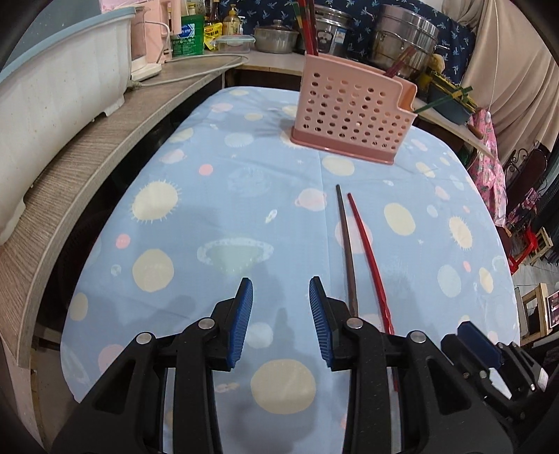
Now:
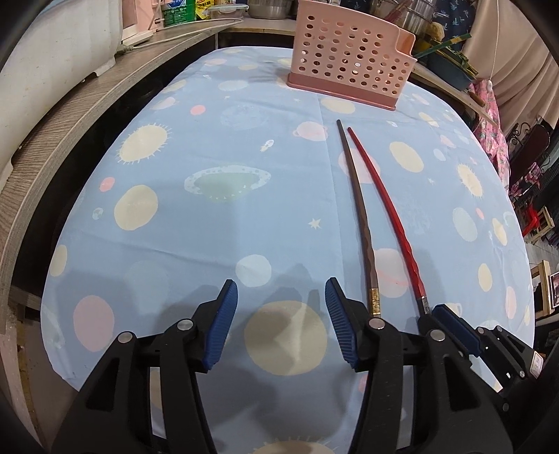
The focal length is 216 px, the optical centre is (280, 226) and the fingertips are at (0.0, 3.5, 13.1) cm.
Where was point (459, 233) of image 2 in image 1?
[443, 290]
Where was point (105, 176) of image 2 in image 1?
[120, 232]
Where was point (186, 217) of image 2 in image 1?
[199, 286]
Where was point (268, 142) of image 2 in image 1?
[271, 212]
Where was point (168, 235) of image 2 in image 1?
[184, 300]
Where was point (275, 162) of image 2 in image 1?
[278, 234]
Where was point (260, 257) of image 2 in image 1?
[264, 325]
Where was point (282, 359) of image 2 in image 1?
[278, 401]
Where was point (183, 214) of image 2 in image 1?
[197, 282]
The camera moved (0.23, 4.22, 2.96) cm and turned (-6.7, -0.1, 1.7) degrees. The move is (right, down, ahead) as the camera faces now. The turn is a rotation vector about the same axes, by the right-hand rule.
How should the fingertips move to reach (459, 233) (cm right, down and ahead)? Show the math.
In image 1: (443, 290)
Lens distortion: too large to triangulate
Depth by eye ~ 18.0 cm
Right of the camera ~ 20.3 cm
Down from the camera ~ 0.7 cm
From the fingertips = (right, down, depth) - fingertips = (20.3, 0.7, 18.0) - (0.0, 3.5, 13.1) = (20.3, -2.8, 4.9) cm
Between the fingers? no
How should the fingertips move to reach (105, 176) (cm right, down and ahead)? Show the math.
In image 1: (120, 232)
Lens distortion: too large to triangulate
Depth by eye ~ 17.0 cm
Right of the camera ~ -18.8 cm
Down from the camera ~ -5.4 cm
From the fingertips = (right, down, depth) - fingertips = (-18.8, -5.4, 17.0) - (0.0, 3.5, 13.1) = (-18.8, -8.9, 3.9) cm
Between the fingers? no
